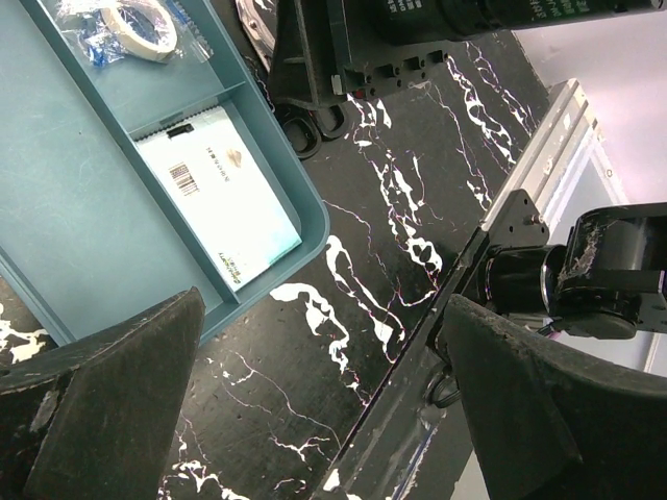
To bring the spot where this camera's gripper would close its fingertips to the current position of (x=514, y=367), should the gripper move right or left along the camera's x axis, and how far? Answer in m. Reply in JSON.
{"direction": "right", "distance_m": 0.046}

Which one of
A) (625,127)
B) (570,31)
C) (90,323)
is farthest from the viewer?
(625,127)

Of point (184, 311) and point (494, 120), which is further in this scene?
point (494, 120)

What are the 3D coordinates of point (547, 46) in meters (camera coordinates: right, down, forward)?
(0.260, -0.242, 0.473)

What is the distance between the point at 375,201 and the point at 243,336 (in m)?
0.142

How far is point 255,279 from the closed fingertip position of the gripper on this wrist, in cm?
10.5

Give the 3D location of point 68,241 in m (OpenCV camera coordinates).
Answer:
(-0.128, -0.006, 0.201)

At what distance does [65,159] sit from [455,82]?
1.062 feet

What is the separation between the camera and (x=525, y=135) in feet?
1.421

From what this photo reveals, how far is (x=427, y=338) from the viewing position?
0.336m

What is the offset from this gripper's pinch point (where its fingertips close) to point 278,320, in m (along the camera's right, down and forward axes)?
(-0.029, 0.025, 0.114)

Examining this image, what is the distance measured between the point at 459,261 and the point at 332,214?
0.137 metres

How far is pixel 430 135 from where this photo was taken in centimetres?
35.2

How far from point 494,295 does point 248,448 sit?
0.771ft

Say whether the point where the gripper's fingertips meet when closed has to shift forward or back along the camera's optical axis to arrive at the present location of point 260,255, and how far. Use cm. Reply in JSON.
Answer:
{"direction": "forward", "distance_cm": 10.1}

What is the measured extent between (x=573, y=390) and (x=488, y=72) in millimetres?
406

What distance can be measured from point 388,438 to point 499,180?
0.863ft

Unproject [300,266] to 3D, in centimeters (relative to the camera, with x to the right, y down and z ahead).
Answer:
(-1.5, 0.8, 24.3)

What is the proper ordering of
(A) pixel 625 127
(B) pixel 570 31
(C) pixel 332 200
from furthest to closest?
1. (A) pixel 625 127
2. (B) pixel 570 31
3. (C) pixel 332 200

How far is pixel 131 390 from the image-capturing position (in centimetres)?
9.7

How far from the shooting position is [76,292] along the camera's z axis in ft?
0.661

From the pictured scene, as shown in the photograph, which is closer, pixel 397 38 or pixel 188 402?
pixel 397 38

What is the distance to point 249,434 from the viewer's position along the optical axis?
24.8 cm

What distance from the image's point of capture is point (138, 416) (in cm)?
10.0

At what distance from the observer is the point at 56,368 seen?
79 mm

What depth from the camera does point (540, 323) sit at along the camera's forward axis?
13.01 inches

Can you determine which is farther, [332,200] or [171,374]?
[332,200]
